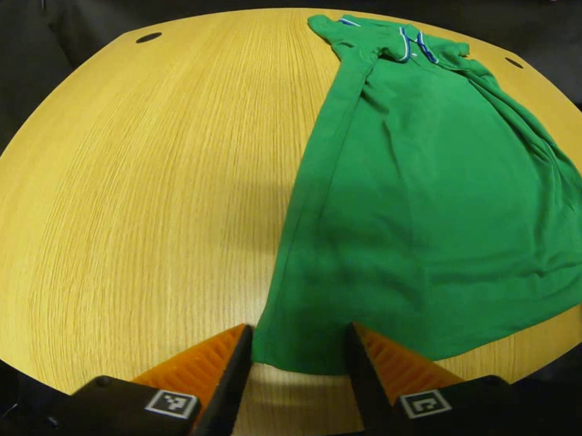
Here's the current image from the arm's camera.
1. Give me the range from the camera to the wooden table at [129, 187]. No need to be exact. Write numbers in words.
Fifteen centimetres.
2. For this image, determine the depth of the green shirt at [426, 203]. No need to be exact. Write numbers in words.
Fifteen centimetres.
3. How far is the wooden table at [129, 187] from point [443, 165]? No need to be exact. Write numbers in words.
Twenty-three centimetres.
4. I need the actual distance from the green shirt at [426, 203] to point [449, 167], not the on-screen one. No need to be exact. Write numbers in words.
Five centimetres.
